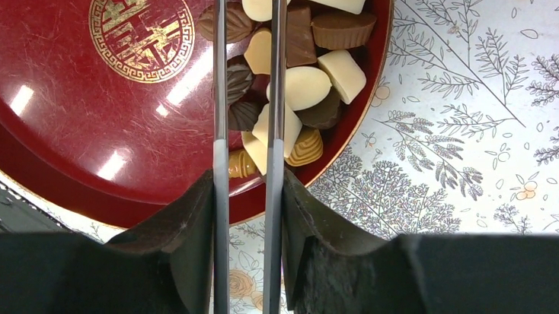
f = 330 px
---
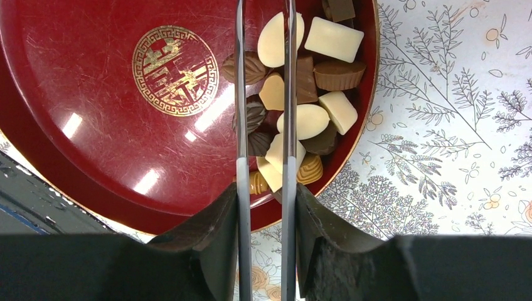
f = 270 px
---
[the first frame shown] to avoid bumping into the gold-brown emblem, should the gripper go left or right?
Right
